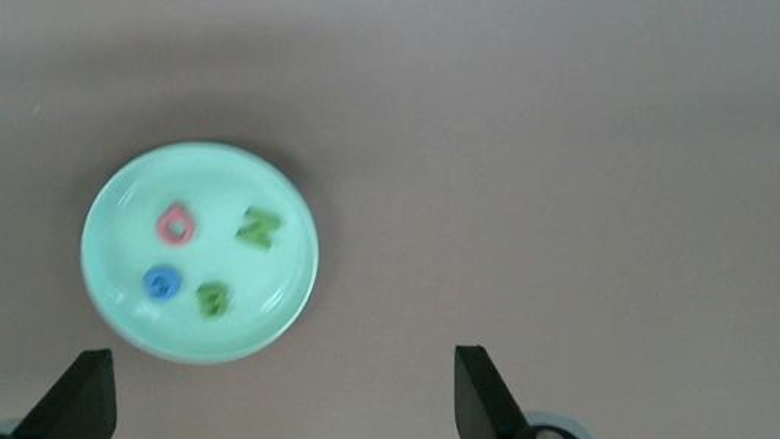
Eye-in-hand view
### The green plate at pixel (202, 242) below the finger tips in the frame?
no

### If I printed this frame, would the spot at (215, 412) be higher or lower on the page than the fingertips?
lower

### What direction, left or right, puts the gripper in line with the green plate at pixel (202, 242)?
left

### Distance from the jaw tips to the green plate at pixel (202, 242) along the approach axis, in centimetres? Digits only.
34.4

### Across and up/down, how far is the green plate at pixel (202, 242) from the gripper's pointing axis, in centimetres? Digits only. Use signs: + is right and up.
[-9.3, -6.5]

